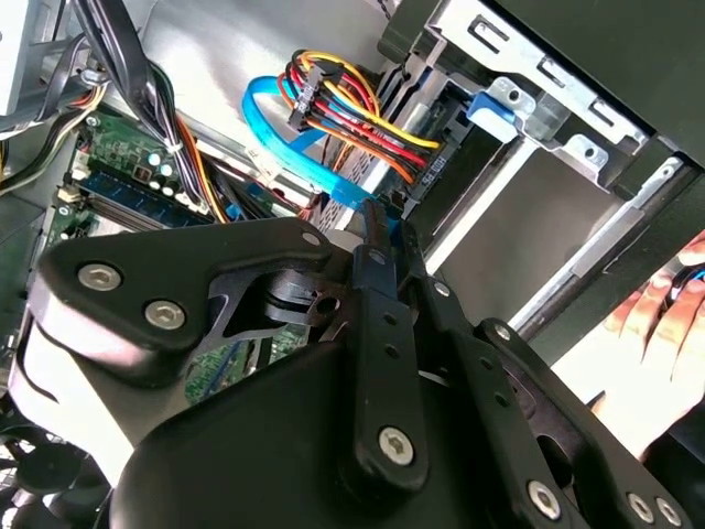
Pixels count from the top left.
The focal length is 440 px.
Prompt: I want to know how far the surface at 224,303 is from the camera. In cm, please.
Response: 10 centimetres.

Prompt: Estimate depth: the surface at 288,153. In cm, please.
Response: Close to 16 centimetres.

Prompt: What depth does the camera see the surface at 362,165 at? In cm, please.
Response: Somewhere near 19 centimetres.

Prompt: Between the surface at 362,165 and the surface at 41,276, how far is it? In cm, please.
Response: About 14 centimetres, straight-line.

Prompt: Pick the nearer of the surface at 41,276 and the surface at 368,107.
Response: Going with the surface at 41,276.

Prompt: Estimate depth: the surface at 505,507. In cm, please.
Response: Looks like 6 centimetres.

